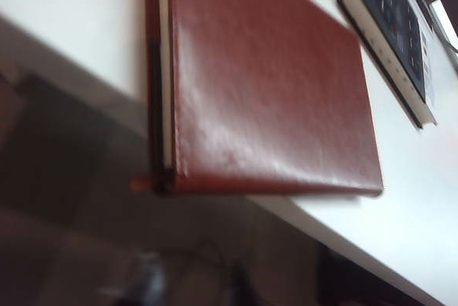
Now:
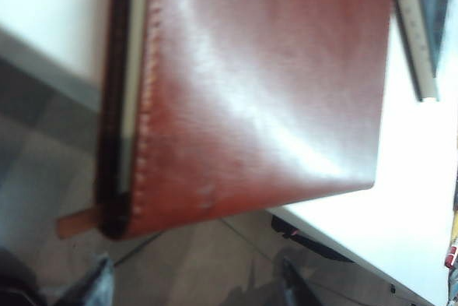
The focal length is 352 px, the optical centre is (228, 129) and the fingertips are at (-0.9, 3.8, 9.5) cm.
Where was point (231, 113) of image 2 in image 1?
[235, 118]
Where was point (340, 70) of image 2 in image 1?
[319, 91]
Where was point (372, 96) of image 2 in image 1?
[356, 113]
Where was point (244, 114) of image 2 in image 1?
[245, 119]
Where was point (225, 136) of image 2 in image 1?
[234, 133]
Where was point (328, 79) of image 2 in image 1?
[310, 96]
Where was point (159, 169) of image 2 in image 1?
[190, 147]
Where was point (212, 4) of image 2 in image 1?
[211, 47]
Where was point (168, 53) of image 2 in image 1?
[187, 79]
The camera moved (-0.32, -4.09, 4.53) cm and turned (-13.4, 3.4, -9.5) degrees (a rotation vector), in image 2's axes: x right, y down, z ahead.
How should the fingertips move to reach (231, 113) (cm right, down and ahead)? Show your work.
Match in image 1: (235, 118)
Lens distortion: small
With the camera's turn undone = (235, 118) rotated by (13.4, -3.4, 9.5) degrees = (223, 33)
Disparity in y = 33 − 113 = -80 px
Pixels from centre = 33 − 129 = -96 px
Depth = (focal length × move down − pixels from centre × move ahead) / disparity = (352 × (-4.09) − (-96) × 4.53) / (-80) = (-1439.68 − (-434.88)) / (-80) = -1004.8 / (-80) = 12.6 cm
Right of the camera = (x − centre x) × depth / focal length = (231 − 228) × 12.6 / 352 = 0.1 cm
Down from the camera = (y − centre y) × depth / focal length = (113 − 129) × 12.6 / 352 = -0.6 cm
From the fingertips = (right, down, depth) − fingertips = (0.1, -0.6, 12.6) − (-0.9, 3.8, 9.5) = (1.0, -4.4, 3.1) cm
Is that point where the fingertips would close? no
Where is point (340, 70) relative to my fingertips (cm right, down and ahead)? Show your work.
Match in image 1: (319, 91)
Lens distortion: small
With the camera's turn undone = (319, 91) rotated by (13.4, -3.4, 9.5) degrees = (313, 20)
Disparity in y = 20 − 70 = -50 px
Pixels from centre = 20 − 129 = -109 px
Depth = (focal length × move down − pixels from centre × move ahead) / disparity = (352 × (-4.09) − (-109) × 4.53) / (-50) = (-1439.68 − (-493.77)) / (-50) = -945.91 / (-50) = 18.9 cm
Right of the camera = (x − centre x) × depth / focal length = (340 − 228) × 18.9 / 352 = 6.0 cm
Down from the camera = (y − centre y) × depth / focal length = (70 − 129) × 18.9 / 352 = -3.2 cm
From the fingertips = (right, down, depth) − fingertips = (6.0, -3.2, 18.9) − (-0.9, 3.8, 9.5) = (6.9, -7.0, 9.4) cm
Is that point where the fingertips would close? no
